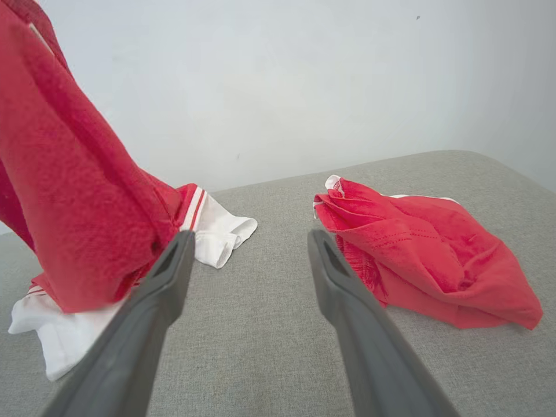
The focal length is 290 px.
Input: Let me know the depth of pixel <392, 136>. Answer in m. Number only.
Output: 0.634
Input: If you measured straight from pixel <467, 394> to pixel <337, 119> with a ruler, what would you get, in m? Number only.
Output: 0.515
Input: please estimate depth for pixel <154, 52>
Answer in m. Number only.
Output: 0.510
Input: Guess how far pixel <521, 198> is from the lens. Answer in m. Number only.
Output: 0.364
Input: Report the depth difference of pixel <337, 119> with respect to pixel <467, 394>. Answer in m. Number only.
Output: 0.408
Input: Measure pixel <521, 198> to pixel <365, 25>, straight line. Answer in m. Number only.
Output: 0.381
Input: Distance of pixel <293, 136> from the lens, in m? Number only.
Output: 0.619
